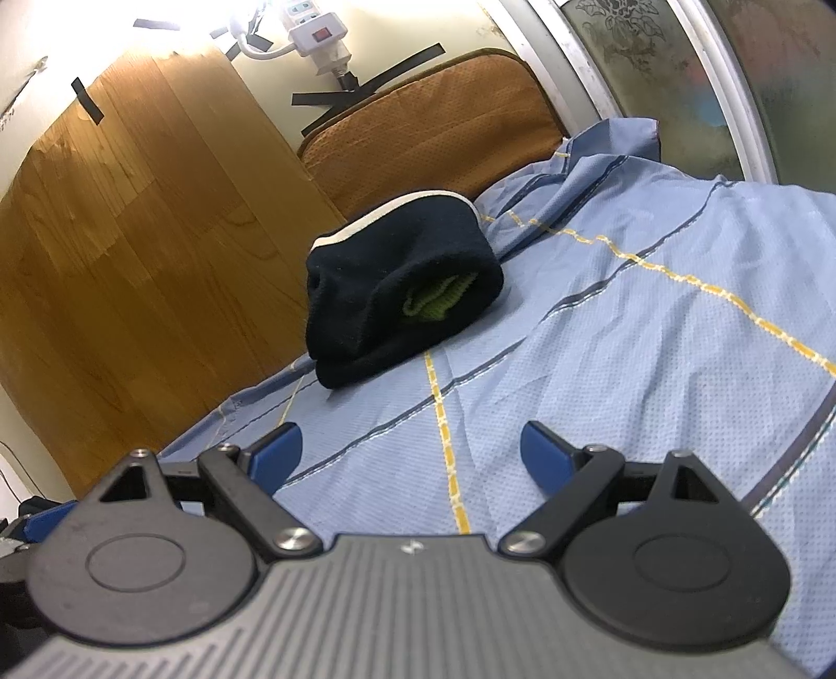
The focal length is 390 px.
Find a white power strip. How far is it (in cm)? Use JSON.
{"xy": [316, 28], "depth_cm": 35.5}
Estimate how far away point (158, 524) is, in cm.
5.4
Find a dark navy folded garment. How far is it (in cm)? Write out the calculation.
Location: (402, 292)
Edge pixels: (306, 326), (485, 237)
Size in the image = sqrt((485 - 306)^2 + (326 - 237)^2) = 200 px
Actual size: about 15.7 cm
Distance = focal length * actual size / size in the image = 390 * 15.7 / 200 = 30.6 cm
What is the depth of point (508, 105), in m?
0.456
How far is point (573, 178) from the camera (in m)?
0.331
